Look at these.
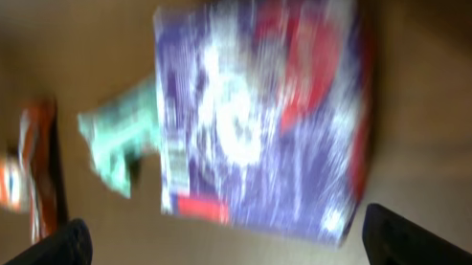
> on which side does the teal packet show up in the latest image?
left
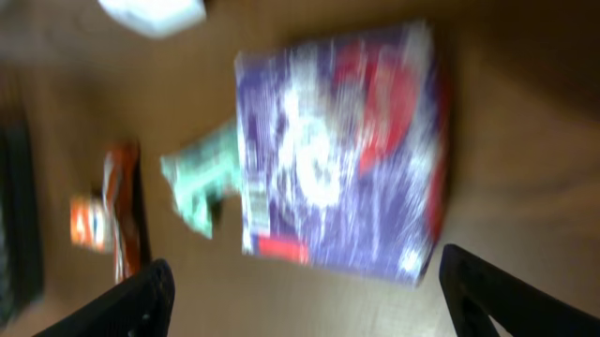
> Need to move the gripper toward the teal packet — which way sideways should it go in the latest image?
left
